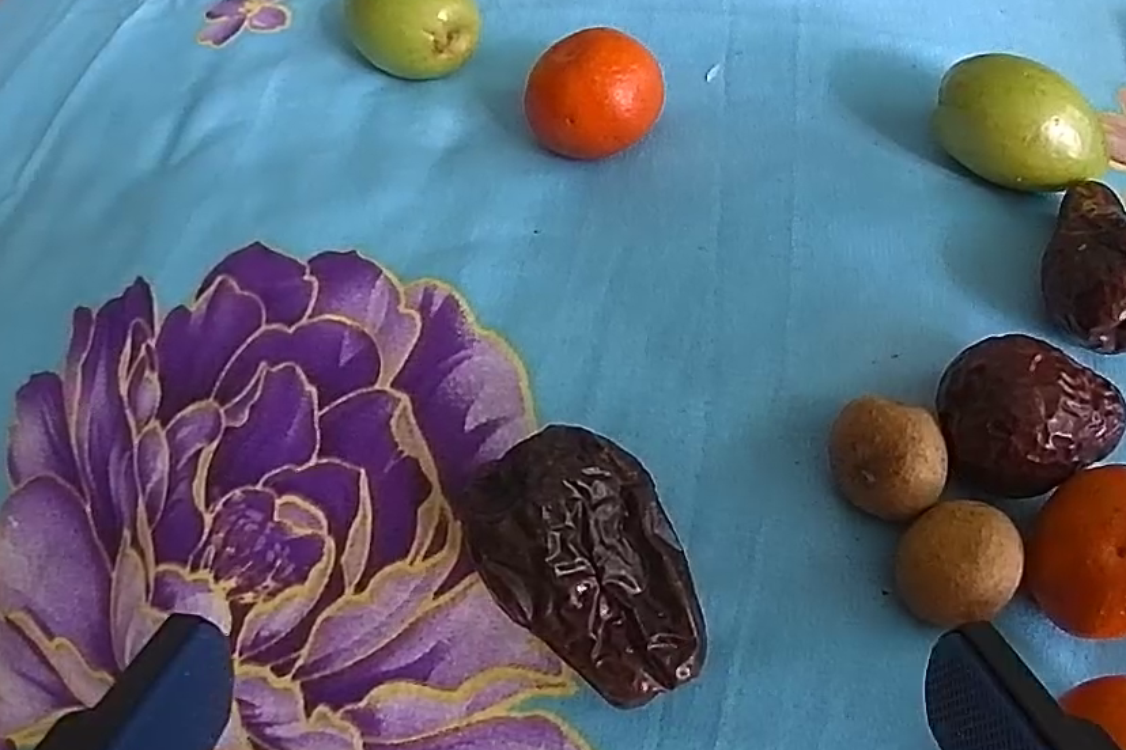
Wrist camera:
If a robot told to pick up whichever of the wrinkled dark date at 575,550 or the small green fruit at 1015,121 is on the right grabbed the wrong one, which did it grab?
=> the wrinkled dark date
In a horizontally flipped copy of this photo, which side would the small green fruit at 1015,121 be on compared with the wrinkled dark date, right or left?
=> left
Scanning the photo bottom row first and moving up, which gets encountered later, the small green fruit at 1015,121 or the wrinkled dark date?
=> the small green fruit
